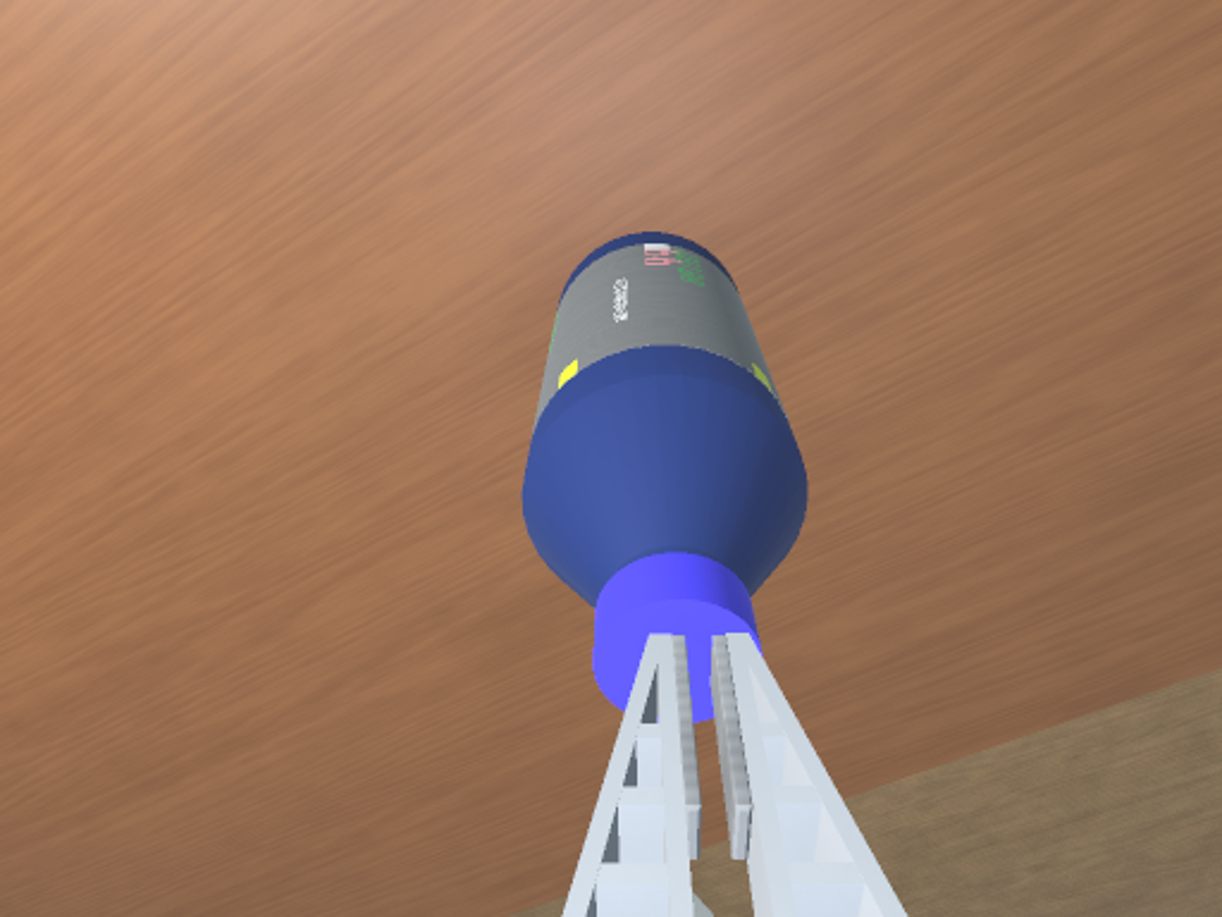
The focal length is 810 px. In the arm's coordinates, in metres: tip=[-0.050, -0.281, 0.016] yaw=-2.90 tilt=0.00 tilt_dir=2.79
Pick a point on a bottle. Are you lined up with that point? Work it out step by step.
Bottle: at (659, 457)
Where the gripper would land: (694, 630)
Offset right in the image: about -0.005 m
Offset up in the image: about 0.015 m
Image right, in the arm's axes = (cos(yaw), sin(yaw)) = (cos(-2.90), sin(-2.90)) = (-0.971, -0.239)
Image up, in the arm's axes = (-sin(yaw), cos(yaw)) = (0.239, -0.971)
Move = offset right * image right + offset up * image up = -0.005 * (-0.971, -0.239) + 0.015 * (0.239, -0.971) = (0.008, -0.013) m
New position = tip + move = (-0.050, -0.281) + (0.008, -0.013) = (-0.042, -0.294) m
Distance to move = sqrt(0.008^2 + (-0.013)^2) = 0.015 m
Lined up (within 0.02 m)? 0.015 < 0.02, so yes
